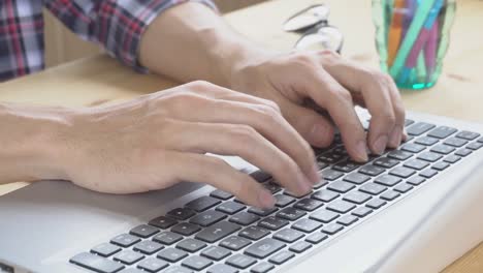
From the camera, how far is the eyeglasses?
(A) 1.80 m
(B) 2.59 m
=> (B) 2.59 m
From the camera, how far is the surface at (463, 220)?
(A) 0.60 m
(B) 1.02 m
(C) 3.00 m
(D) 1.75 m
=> (D) 1.75 m
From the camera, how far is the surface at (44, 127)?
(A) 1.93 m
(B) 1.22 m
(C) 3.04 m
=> (A) 1.93 m
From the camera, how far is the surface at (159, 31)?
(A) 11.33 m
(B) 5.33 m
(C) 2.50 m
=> (C) 2.50 m
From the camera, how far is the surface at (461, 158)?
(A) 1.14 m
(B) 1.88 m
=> (B) 1.88 m
